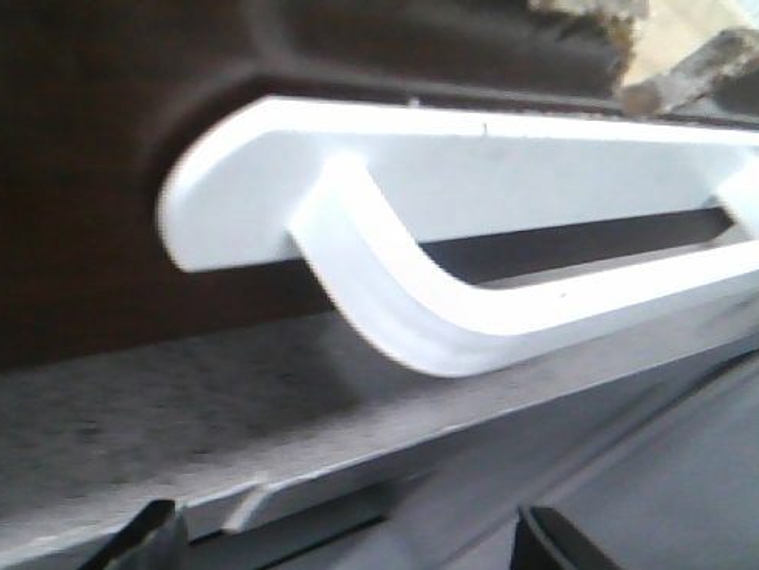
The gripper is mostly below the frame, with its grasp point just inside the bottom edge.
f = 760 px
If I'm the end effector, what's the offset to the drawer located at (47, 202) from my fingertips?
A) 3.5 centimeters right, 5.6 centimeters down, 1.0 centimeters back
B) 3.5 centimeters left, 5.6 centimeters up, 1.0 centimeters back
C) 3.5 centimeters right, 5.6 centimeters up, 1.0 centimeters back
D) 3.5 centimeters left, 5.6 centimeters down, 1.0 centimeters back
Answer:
B) 3.5 centimeters left, 5.6 centimeters up, 1.0 centimeters back
